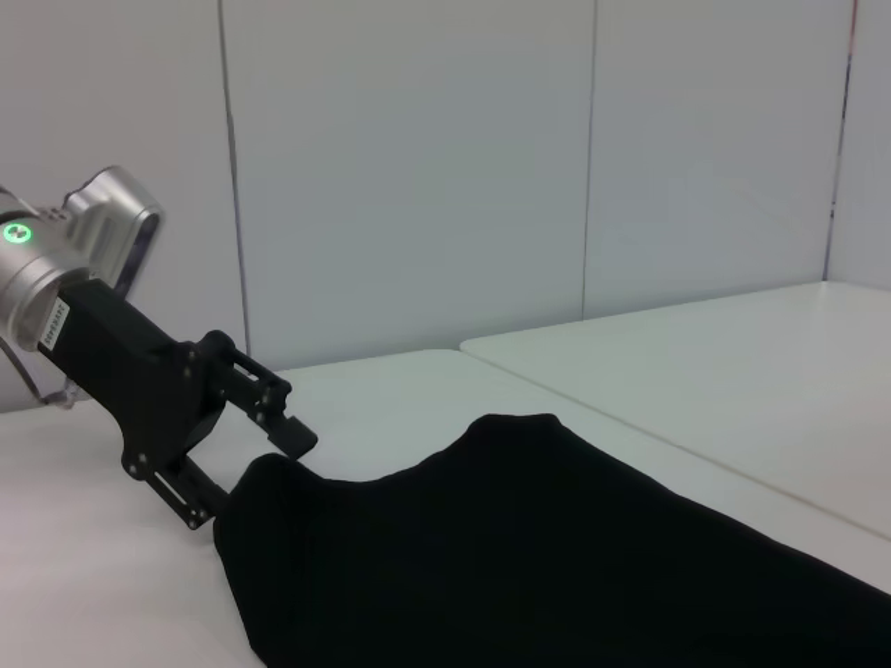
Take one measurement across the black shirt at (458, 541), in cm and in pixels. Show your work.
True span ~ 29.7 cm
Edges: (215, 541), (773, 541)
Span in the image = 773 - 215 = 558 px
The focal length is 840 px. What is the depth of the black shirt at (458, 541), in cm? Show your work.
Depth = focal length * true span / span in the image = 840 * 29.7 / 558 = 44.7 cm
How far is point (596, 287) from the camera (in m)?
0.963
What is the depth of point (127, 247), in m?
0.515
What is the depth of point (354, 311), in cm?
81.9
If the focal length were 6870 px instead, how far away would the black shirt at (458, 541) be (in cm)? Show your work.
Depth = focal length * true span / span in the image = 6870 * 29.7 / 558 = 365.7 cm
